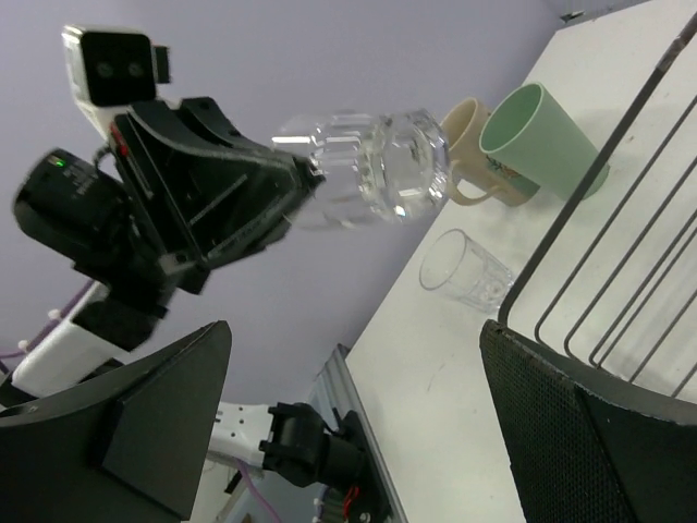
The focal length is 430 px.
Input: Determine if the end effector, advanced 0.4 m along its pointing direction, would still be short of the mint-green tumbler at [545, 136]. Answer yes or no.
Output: no
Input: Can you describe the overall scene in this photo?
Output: A black robot gripper holds a clear glass vessel near a white table. On the table are a pale green cup, a beige mug with a handle, a small clear glass and a dark wire rack. The view is tilted, with a plain greyish wall behind and another gripper's jaws in the foreground.
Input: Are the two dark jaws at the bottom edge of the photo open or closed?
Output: The jaws are open.
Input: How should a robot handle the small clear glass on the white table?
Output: Gently, with a light grip.
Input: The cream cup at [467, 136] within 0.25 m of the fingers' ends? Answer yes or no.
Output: no
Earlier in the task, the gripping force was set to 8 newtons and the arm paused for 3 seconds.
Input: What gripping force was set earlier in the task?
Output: The gripping force was set to 8 newtons.
